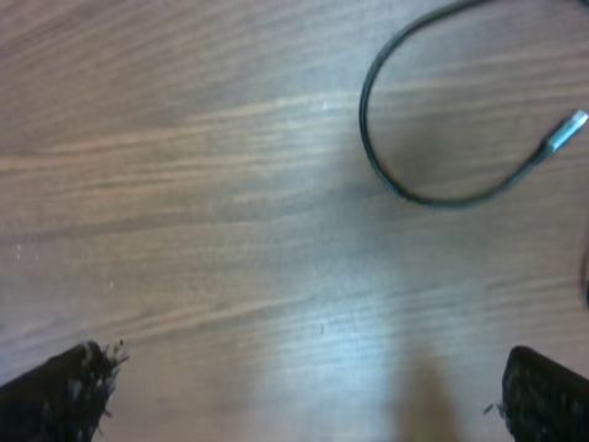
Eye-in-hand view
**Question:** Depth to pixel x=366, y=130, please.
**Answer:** About 11.3in.

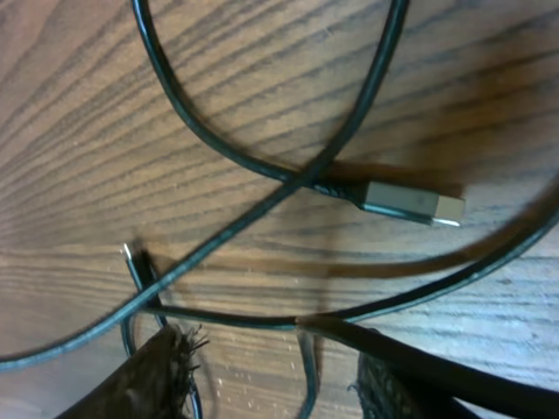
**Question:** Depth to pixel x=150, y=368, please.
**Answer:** About 2.8in.

